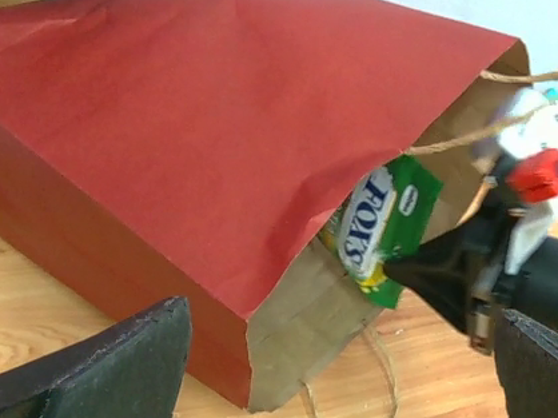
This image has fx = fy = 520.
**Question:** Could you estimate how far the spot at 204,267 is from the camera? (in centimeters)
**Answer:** 23.3

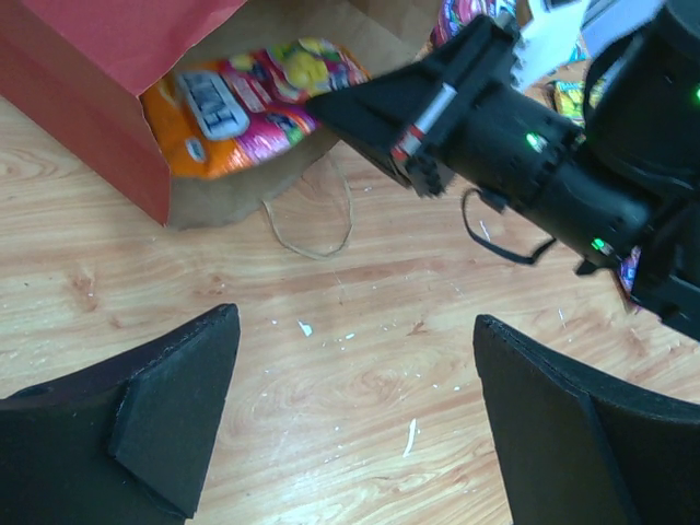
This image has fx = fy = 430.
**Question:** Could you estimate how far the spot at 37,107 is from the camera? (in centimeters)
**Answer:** 27.4

